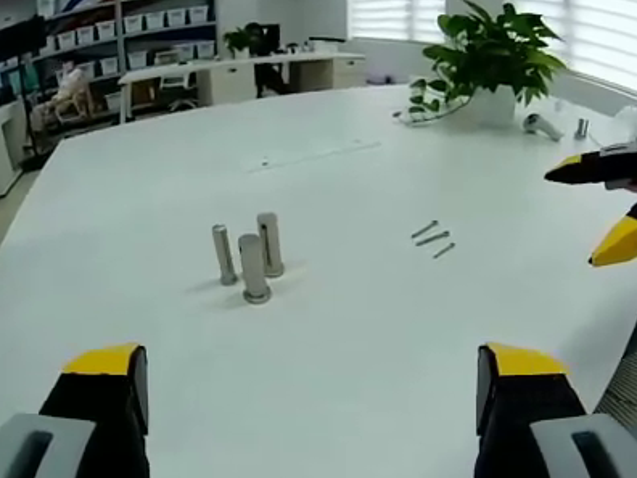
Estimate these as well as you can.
Question: Can you measure the surface at (69, 37) to the surface at (308, 454)?
A: 12.3 metres
B: 5.7 metres
Answer: B

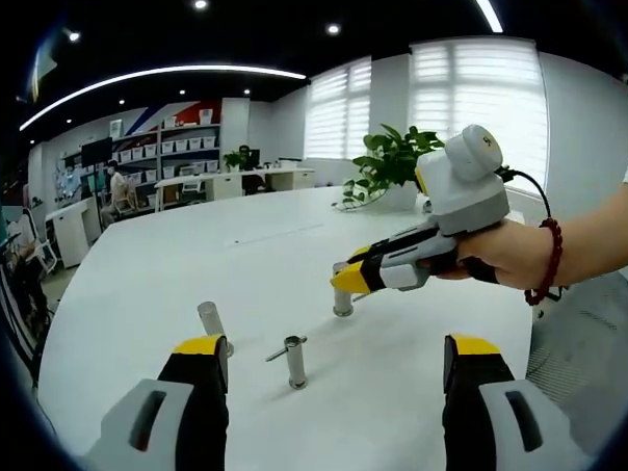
Question: Can you measure the surface at (241, 225) to the surface at (492, 121)?
A: 1.3 metres
B: 2.5 metres
C: 9.1 metres
D: 4.8 metres
Answer: B

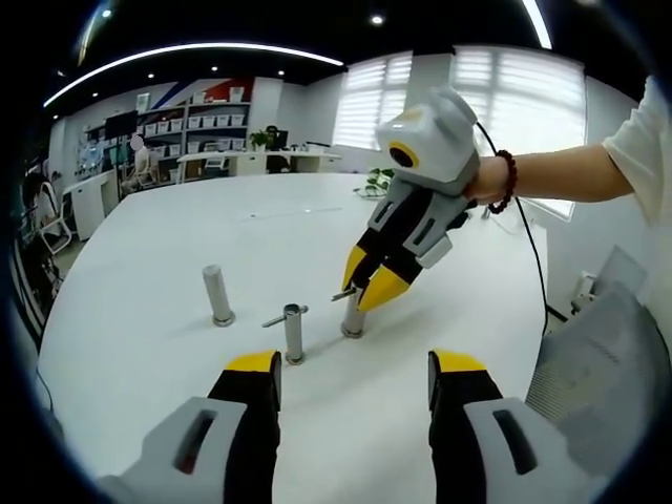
Question: Can you measure the surface at (457, 273) to the surface at (454, 344)?
A: 0.1 metres
B: 0.2 metres
Answer: B

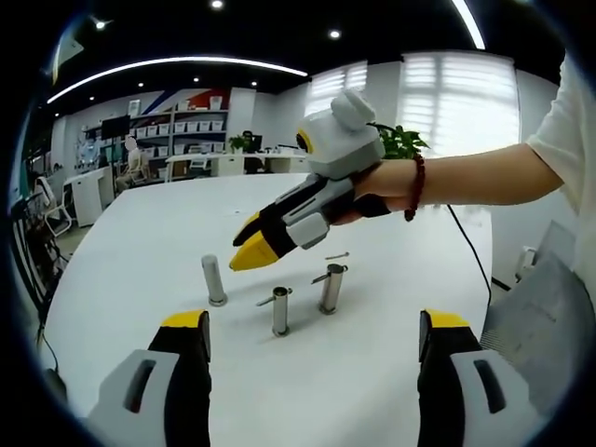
Question: Can you measure the surface at (162, 208) to the surface at (261, 244)?
A: 0.5 metres
B: 1.0 metres
Answer: A

